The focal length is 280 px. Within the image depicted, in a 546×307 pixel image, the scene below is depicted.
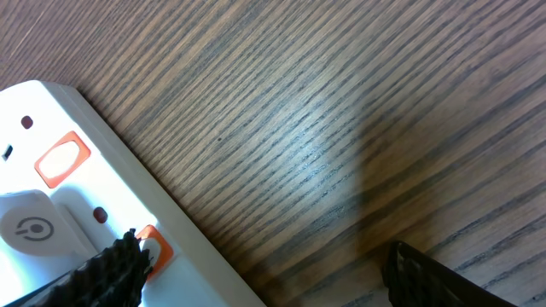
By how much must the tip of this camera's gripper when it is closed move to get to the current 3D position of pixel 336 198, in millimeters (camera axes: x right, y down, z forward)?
(25, -17, 10)

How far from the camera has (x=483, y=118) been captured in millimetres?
91

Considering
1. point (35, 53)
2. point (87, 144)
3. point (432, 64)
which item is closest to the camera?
point (432, 64)

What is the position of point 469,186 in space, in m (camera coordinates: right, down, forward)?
(0.067, 0.011, 0.092)

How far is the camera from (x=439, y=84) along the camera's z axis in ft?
0.309

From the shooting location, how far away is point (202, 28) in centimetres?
12.1

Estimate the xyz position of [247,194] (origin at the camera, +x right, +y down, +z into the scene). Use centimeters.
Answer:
(-1.0, 1.8, 11.6)

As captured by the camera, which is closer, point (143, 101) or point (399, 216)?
point (399, 216)

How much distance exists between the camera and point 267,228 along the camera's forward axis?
0.372ft

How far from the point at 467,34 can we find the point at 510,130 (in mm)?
35

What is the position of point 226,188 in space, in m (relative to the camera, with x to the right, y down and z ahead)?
(-0.019, 0.016, 0.119)

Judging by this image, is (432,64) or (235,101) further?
(235,101)

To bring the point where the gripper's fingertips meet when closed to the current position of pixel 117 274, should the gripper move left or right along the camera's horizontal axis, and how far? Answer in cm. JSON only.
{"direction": "left", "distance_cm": 4.2}

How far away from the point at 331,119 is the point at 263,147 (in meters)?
0.029

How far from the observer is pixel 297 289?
11.0cm

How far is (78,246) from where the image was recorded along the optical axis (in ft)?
0.308

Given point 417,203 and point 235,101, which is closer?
point 417,203

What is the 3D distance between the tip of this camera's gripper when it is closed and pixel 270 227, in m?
0.019

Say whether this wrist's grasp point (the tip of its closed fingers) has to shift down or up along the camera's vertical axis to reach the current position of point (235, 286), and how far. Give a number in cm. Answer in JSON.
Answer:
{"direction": "down", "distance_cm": 1.8}

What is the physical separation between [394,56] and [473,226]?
6.4cm

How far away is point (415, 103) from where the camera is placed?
9.6cm

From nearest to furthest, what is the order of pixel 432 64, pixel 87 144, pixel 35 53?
pixel 432 64
pixel 87 144
pixel 35 53

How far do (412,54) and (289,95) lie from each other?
0.046 metres

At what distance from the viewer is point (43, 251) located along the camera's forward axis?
0.085 metres

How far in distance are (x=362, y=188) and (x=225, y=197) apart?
0.056 meters

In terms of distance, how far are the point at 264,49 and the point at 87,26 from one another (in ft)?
0.322

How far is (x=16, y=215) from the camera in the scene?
0.286 ft
